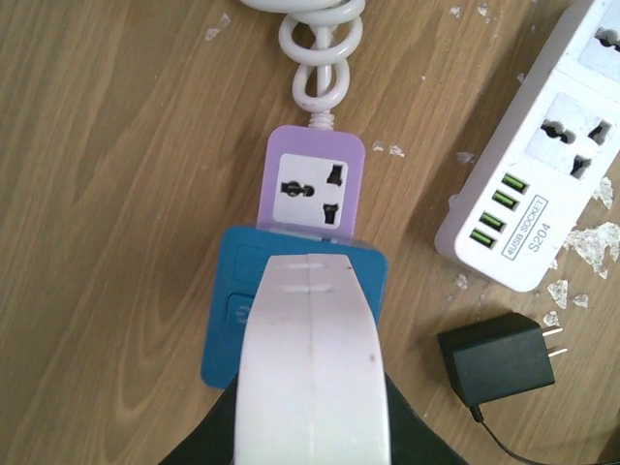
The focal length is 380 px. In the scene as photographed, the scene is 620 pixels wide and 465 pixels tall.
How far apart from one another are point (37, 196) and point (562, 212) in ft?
0.947

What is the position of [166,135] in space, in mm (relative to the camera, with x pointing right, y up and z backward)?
(-82, 59, -219)

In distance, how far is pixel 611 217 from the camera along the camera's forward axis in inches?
8.49

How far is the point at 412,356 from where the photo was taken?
0.734 feet

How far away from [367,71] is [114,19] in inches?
5.81

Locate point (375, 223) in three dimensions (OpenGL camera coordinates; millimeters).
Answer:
(38, 8, -219)

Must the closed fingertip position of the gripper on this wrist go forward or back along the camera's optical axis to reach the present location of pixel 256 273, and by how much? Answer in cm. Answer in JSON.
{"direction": "forward", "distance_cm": 3.6}

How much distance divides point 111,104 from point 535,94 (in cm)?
22.9

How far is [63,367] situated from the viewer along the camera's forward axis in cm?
22.9

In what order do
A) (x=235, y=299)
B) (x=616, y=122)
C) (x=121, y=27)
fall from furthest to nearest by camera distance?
1. (x=121, y=27)
2. (x=616, y=122)
3. (x=235, y=299)

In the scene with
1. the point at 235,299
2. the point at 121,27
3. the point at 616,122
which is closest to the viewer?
the point at 235,299

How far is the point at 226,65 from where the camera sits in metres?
0.215

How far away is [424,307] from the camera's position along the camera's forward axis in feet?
0.727

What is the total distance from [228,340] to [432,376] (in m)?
0.145

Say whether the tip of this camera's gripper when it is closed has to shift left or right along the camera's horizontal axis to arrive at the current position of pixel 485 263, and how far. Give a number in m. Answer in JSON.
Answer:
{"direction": "right", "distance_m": 0.088}

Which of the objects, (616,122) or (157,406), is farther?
(157,406)

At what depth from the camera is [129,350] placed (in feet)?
0.746

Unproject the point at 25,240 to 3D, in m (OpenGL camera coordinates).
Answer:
(-0.169, -0.002, -0.225)

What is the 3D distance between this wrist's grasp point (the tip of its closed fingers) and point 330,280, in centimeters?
3.4

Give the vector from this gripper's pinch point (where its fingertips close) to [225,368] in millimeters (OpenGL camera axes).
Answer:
(-30, -12, -38)

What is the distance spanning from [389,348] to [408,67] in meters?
0.162

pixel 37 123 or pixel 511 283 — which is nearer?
pixel 511 283

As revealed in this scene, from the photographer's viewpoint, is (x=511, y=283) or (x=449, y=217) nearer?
(x=511, y=283)

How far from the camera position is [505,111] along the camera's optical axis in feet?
0.699

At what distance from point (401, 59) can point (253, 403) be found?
0.211 m

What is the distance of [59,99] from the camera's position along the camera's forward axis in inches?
8.61

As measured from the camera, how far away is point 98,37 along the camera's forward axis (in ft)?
0.708
